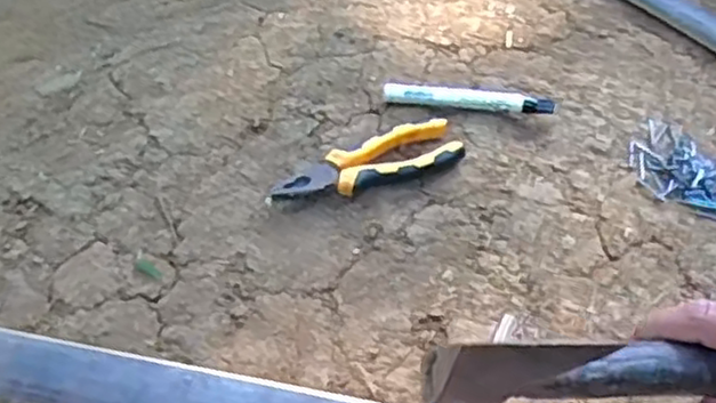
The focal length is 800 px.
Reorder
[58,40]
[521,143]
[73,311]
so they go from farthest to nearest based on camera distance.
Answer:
[58,40]
[521,143]
[73,311]

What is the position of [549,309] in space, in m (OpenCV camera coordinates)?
(0.139, 0.079, 0.581)

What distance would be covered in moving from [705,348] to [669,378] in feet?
0.077

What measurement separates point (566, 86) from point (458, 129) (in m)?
0.112

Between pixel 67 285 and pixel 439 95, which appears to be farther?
pixel 439 95

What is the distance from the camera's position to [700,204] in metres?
0.639

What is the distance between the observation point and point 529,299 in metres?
0.586

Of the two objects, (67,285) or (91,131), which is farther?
(91,131)

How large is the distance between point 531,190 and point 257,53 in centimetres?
28.4

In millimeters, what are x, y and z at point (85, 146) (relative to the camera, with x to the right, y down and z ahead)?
(-233, -47, 676)

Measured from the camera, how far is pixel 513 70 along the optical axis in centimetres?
72.3

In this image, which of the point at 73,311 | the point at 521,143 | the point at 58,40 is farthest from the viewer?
the point at 58,40

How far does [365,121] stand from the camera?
68.7cm

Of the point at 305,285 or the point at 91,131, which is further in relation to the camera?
the point at 91,131

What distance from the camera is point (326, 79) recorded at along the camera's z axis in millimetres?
715

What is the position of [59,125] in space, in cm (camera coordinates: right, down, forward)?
(-26.2, -6.7, 69.6)

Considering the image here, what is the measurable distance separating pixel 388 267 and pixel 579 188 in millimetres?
168

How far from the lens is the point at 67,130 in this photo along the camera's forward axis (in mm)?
691

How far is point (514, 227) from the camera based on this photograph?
621 mm

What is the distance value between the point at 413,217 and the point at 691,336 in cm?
26.5

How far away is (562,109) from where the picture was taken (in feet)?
2.245

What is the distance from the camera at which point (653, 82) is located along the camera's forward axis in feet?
2.333

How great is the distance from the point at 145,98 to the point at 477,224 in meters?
0.313
